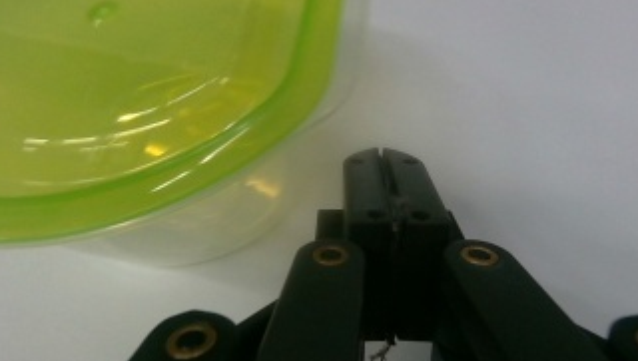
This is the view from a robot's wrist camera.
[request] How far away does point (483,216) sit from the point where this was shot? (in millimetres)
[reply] ~137 mm.
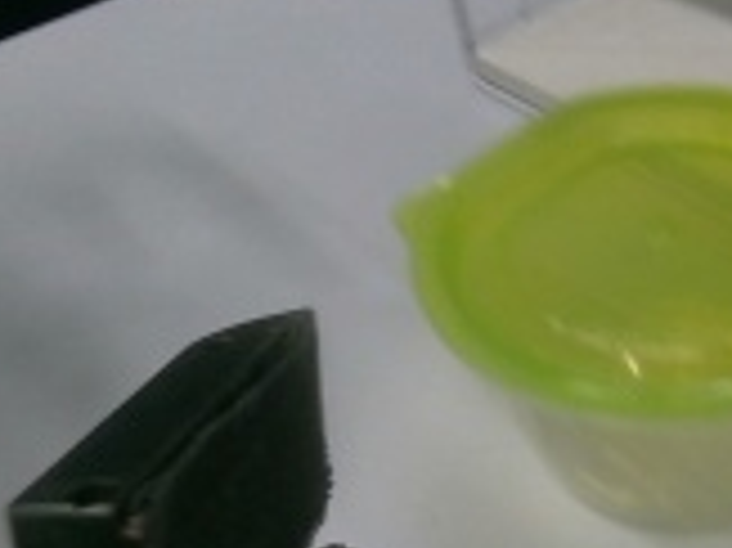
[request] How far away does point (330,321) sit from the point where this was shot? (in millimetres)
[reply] ~299 mm.
